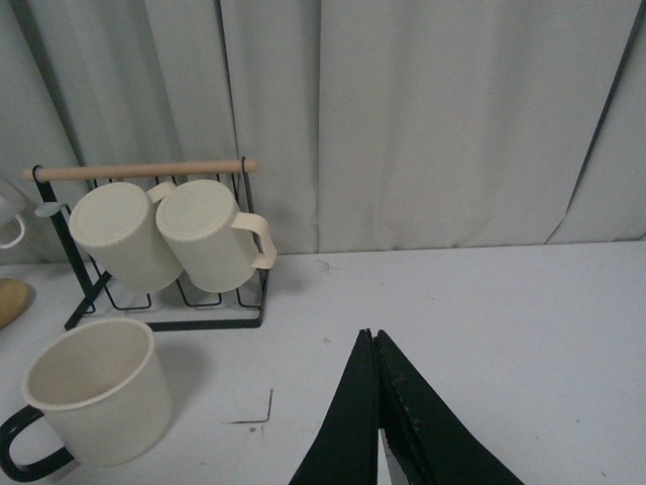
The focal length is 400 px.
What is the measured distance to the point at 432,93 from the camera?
17.44 inches

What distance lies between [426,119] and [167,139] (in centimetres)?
30.5

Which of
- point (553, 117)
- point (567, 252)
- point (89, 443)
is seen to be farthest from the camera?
point (567, 252)

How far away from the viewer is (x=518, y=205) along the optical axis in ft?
1.774

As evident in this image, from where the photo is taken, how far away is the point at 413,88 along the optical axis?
43.8cm

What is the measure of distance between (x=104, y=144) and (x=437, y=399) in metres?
0.519

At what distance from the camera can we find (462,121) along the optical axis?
1.522 ft

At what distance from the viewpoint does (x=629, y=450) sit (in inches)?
13.00

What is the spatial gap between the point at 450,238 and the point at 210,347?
1.179 ft

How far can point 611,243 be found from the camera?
595 mm

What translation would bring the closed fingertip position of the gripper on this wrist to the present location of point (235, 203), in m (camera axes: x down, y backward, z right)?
(-0.064, -0.283, -0.092)

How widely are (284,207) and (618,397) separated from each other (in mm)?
414

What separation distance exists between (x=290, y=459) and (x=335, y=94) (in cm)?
36.1

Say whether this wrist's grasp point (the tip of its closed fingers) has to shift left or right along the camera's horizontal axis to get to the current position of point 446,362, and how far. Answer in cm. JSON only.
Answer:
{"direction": "right", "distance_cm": 12.0}

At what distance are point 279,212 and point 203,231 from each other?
0.188m

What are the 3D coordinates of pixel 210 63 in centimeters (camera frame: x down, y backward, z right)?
(-19.1, -41.3, -11.7)

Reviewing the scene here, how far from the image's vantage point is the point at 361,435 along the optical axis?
0.065m

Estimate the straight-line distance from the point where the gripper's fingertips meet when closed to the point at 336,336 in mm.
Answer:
361

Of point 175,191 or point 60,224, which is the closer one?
point 175,191

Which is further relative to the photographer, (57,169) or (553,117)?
(553,117)

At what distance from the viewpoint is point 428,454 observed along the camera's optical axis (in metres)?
0.061

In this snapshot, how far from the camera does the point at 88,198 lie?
1.251 ft

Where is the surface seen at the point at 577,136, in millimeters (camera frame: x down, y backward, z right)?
(-132, -476, 304)

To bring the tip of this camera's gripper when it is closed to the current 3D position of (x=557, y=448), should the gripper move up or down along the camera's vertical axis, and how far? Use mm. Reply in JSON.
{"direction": "down", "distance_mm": 145}

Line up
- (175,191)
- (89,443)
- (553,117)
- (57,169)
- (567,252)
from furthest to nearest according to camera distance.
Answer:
(567,252), (553,117), (57,169), (175,191), (89,443)

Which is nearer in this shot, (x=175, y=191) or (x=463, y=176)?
(x=175, y=191)

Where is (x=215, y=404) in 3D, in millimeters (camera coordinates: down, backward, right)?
(149, -380, -102)
